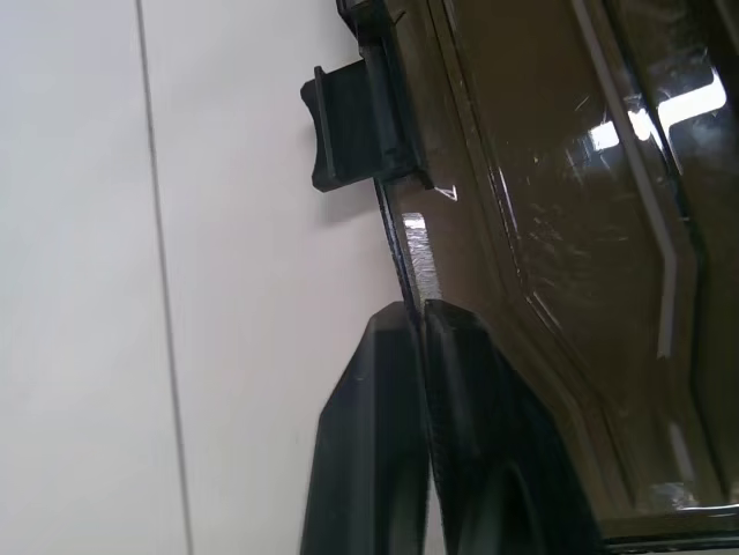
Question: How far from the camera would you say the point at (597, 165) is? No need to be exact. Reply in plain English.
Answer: Looking through the camera, the point at (597, 165) is about 11 cm away.

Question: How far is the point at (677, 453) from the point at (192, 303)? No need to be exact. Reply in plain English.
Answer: From the point at (677, 453) to the point at (192, 303) it is 13 cm.

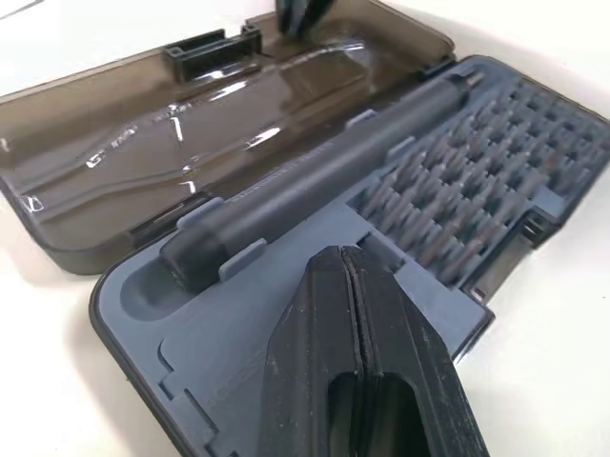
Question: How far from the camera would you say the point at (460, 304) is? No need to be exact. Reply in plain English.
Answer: Looking through the camera, the point at (460, 304) is about 12 cm away.

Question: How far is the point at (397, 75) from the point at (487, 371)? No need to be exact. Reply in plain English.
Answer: From the point at (397, 75) to the point at (487, 371) it is 14 cm.

